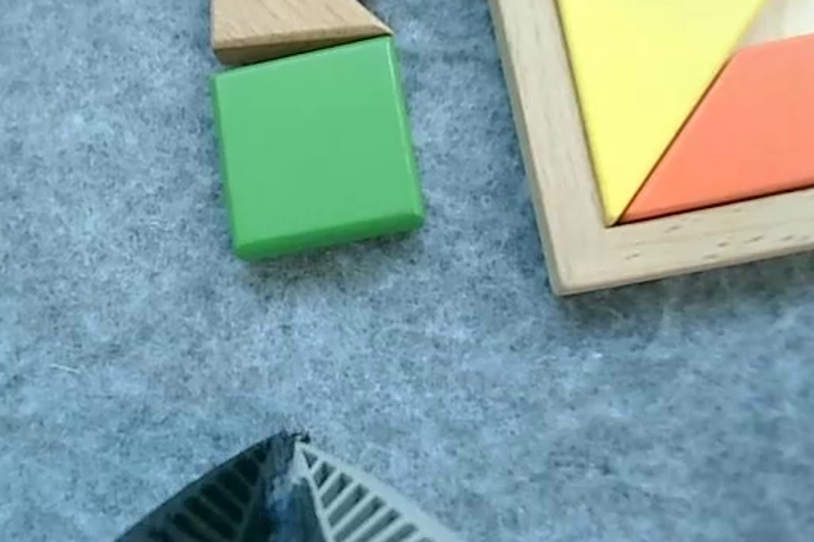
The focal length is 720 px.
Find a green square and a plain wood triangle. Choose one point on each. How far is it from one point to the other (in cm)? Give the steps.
Green square: at (318, 148), depth ~ 12.8 cm
Plain wood triangle: at (291, 7), depth ~ 13.1 cm
Difference in the image plane ~ 2.7 cm
Depth difference = 13.1 - 12.8 = 0.3 cm
Straight-line distance = sqrt(difference in the image plane**2 + depth difference**2) = sqrt(2.7**2 + 0.3**2) = 2.7 cm
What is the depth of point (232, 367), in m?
0.136
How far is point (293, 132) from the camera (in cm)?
12.9
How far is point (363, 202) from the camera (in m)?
0.126
